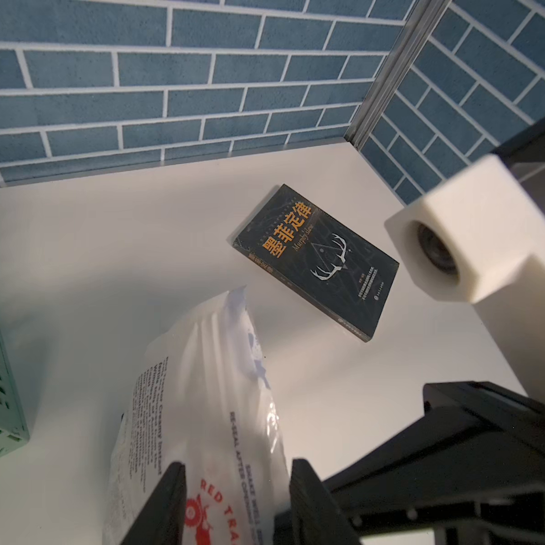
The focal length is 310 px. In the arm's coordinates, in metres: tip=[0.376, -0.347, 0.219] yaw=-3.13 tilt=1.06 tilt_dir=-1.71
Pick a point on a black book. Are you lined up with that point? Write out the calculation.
Black book: pixel (292, 239)
Spot straight below the gripper: (227, 469)
Error right in the image ≈ 0.125 m
Error up in the image ≈ 0.273 m
Image right, in the arm's axes = (cos(yaw), sin(yaw)) = (cos(-3.13), sin(-3.13)) = (-1.000, -0.012)
Image up, in the arm's axes = (-sin(yaw), cos(yaw)) = (0.012, -1.000)
Move = error right × image right + error up × image up = 0.125 × (-1.000, -0.012) + 0.273 × (0.012, -1.000) = (-0.122, -0.275) m
Goal = tip + move = (0.376, -0.347) + (-0.122, -0.275) = (0.254, -0.622) m
Length of the move = √((-0.122)² + (-0.275)²) = 0.301 m
Lined up (within 0.02 m)? 0.301 ≥ 0.02, so no
